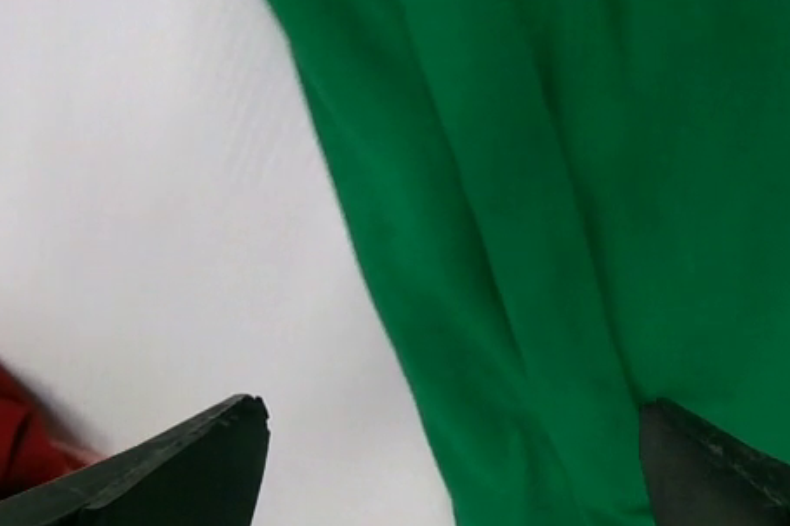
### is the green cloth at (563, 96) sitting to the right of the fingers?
yes

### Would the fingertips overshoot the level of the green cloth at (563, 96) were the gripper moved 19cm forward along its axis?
yes

